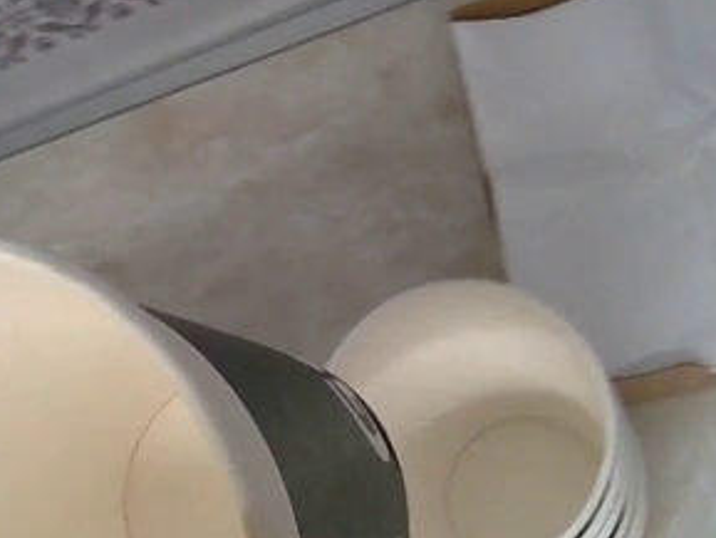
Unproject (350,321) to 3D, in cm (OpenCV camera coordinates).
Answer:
(-0.5, 2.7, 52.1)

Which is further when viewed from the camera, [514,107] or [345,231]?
[345,231]

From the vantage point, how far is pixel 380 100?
57.0 cm

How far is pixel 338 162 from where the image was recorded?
1.847 ft

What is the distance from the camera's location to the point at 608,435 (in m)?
0.272

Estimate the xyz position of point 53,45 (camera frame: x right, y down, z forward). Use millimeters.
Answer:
(-204, -149, 633)

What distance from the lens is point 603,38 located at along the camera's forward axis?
19.00 inches

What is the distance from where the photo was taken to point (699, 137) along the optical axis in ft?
1.478

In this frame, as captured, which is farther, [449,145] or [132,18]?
[132,18]

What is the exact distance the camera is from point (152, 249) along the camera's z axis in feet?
1.922

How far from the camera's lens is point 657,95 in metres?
0.466

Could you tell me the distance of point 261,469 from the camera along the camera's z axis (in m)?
0.097

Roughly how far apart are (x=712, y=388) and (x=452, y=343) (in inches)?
8.07

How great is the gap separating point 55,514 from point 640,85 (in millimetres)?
373

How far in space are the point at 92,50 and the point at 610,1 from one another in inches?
13.45

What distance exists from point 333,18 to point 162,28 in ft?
0.382

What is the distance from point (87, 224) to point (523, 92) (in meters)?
0.291

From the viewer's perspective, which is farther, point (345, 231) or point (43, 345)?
point (345, 231)

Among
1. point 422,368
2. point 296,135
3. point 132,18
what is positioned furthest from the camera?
point 132,18

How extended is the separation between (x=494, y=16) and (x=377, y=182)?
0.362ft

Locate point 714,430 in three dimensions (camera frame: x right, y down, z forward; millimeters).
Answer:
(154, 70, 441)

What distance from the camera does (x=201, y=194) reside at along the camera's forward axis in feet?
1.933

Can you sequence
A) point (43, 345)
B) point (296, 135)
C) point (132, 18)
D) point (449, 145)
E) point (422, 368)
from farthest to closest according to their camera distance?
point (132, 18) > point (296, 135) > point (449, 145) > point (422, 368) > point (43, 345)
